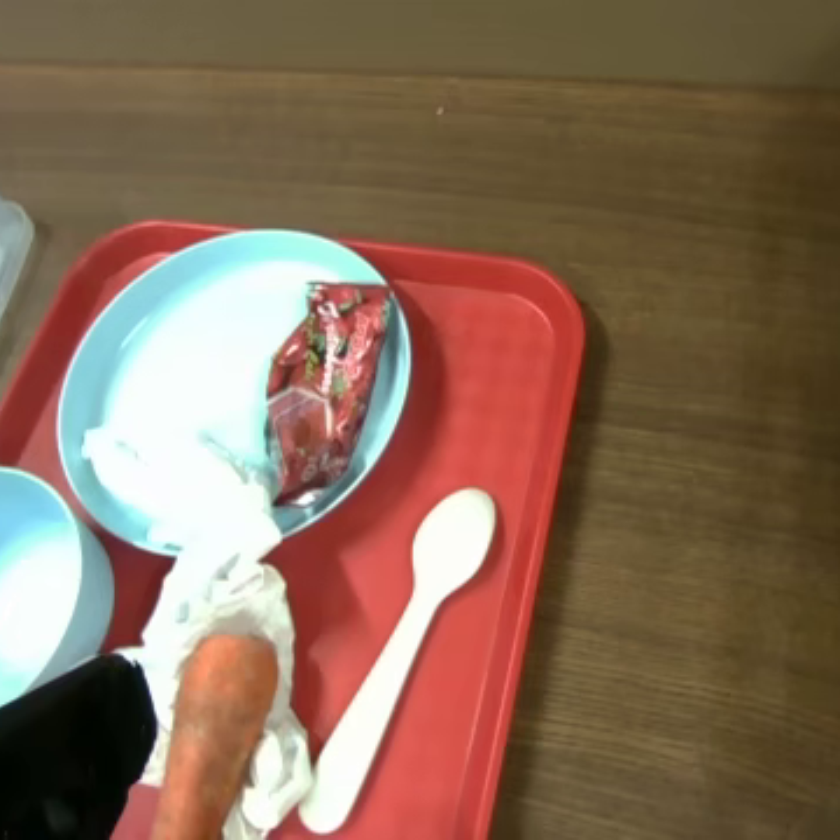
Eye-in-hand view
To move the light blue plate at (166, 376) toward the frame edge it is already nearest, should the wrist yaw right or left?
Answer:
right
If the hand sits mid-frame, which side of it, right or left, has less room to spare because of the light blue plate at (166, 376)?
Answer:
left
